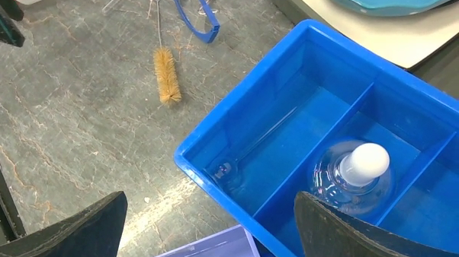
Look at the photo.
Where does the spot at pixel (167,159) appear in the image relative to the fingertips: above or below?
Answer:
Above
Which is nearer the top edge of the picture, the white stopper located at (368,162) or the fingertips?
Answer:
The white stopper located at (368,162)
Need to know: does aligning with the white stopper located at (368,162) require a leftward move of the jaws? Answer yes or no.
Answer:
No
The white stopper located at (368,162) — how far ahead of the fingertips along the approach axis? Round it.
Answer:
About 6 cm
